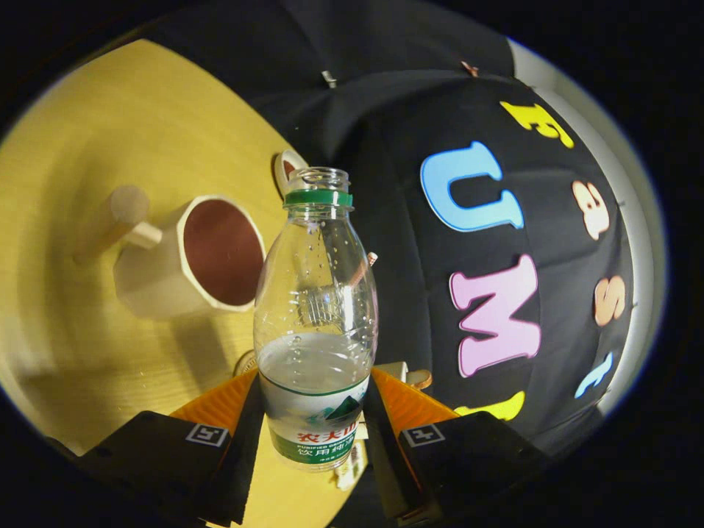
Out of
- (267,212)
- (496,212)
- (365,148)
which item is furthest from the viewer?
(365,148)

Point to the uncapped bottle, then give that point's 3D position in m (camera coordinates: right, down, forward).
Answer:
(316, 323), at (-0.014, 0.027, 0.093)

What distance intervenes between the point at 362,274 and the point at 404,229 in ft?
1.968

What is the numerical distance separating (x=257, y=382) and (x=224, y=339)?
0.169 metres

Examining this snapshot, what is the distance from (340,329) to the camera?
0.311 feet

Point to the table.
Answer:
(82, 183)

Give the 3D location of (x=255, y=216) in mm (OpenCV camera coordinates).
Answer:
(-175, -103, 412)

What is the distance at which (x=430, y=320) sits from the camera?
2.066 feet

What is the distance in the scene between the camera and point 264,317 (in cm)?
9.7

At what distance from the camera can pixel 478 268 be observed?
2.013 ft

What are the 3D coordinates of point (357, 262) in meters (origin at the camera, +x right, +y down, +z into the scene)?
(0.002, -0.001, 0.102)

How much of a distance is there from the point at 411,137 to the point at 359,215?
37.7 centimetres

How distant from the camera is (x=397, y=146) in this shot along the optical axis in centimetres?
70.1

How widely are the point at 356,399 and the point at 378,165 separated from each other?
0.754m

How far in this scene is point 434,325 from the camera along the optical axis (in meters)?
0.626

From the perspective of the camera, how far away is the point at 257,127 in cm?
51.9

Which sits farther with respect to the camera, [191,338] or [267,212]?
[267,212]

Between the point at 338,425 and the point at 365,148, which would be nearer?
the point at 338,425

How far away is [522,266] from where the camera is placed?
0.582 meters

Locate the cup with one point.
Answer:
(193, 256)
